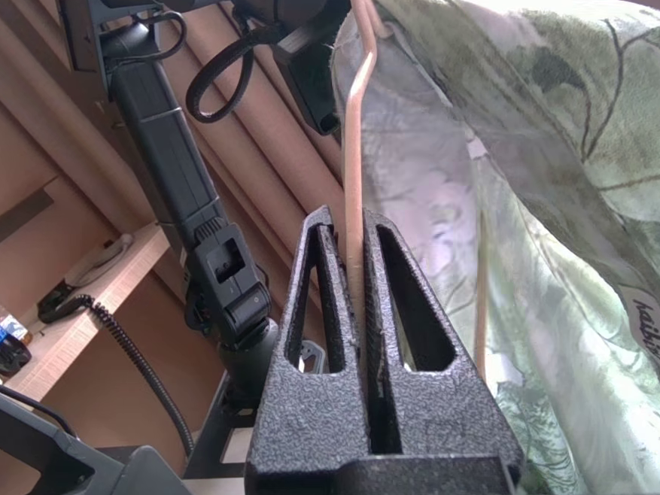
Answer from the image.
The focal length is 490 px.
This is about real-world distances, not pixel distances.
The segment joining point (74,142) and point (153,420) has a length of 84 centimetres.
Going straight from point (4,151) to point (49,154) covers 11 centimetres.
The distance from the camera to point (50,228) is 130 centimetres.
